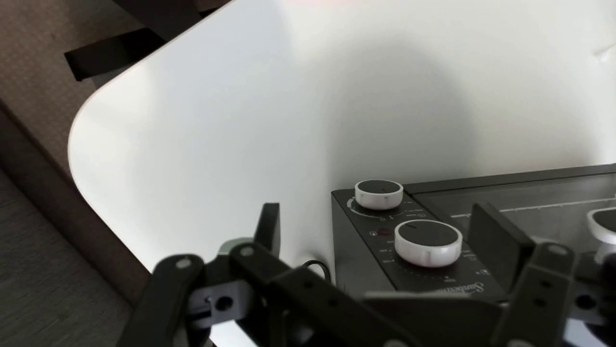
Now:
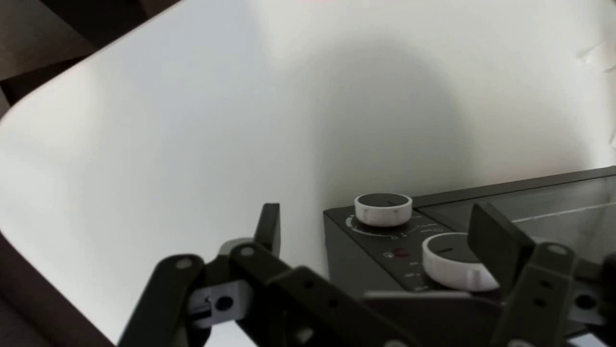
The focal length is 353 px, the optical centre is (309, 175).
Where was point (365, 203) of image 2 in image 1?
[363, 189]
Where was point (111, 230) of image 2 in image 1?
[161, 197]
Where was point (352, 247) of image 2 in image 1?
[348, 224]
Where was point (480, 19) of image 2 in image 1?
[493, 18]
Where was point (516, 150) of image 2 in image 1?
[520, 143]
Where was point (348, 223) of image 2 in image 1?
[349, 204]
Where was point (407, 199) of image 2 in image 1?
[399, 187]
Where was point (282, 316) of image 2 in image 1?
on the gripper
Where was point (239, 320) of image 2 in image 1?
on the gripper
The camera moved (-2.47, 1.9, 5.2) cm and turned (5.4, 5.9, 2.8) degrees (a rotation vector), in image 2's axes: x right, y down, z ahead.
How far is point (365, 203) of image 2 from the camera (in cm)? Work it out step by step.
Match in image 1: (363, 189)
Lens distortion: small
Without the rotation = (363, 189) rotated by (-5.4, -5.9, -2.8) degrees = (328, 220)
Shift in x = 328 - 365 = -37 px
Pixels from centre = 328 - 309 = 19 px
Depth = (focal length · move right - pixels from centre · move ahead) / shift = (353 · (-2.47) - 19 · 5.2) / (-37) = (-871.91 - 98.8) / (-37) = -970.71 / (-37) = 26.2 cm
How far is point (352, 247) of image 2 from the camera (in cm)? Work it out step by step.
Match in image 1: (348, 224)
Lens distortion: small
Without the rotation = (348, 224) rotated by (-5.4, -5.9, -2.8) degrees = (315, 257)
Shift in x = 315 - 352 = -37 px
Pixels from centre = 315 - 309 = 6 px
Depth = (focal length · move right - pixels from centre · move ahead) / shift = (353 · (-2.47) - 6 · 5.2) / (-37) = (-871.91 - 31.2) / (-37) = -903.11 / (-37) = 24.4 cm
